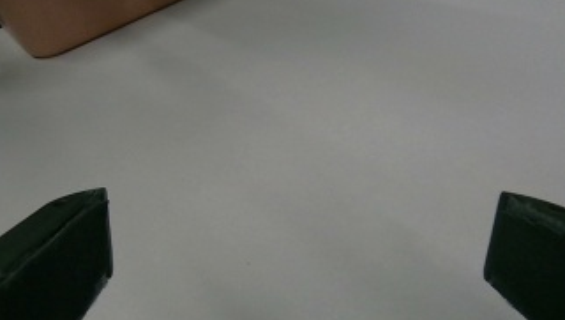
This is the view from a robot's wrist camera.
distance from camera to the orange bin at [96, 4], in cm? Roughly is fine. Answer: 39
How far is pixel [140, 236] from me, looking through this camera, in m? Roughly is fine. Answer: 0.21
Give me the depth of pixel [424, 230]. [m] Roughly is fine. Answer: 0.19
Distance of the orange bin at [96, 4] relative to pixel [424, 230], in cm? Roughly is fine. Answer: 38
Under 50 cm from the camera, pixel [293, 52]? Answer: yes
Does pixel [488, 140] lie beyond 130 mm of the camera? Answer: yes
